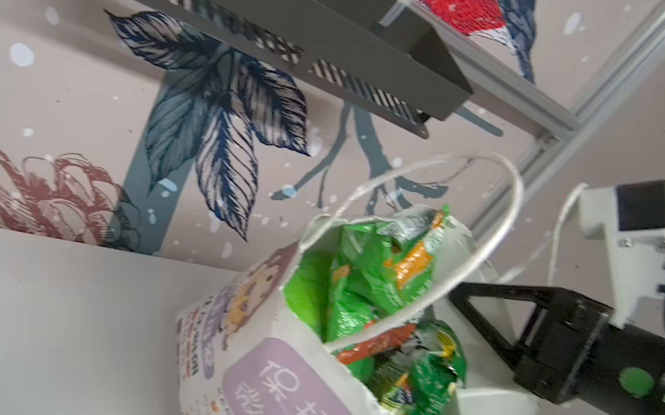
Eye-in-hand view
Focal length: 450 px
How much farther the spot at pixel 263,146 is than the spot at pixel 107,372 from the camera: 214 mm.
The spot at pixel 611,72 appears at a camera distance of 849 mm.
Relative to the camera, the spot at pixel 481,349 sits at a depth of 391 mm.
Along the camera's viewing axis, the spot at pixel 141,178 is 564 mm out.
By my estimate, the spot at pixel 386,229 is 378 mm from the camera.
Seen from the camera, the spot at pixel 630,67 lies at a depth of 836 mm.
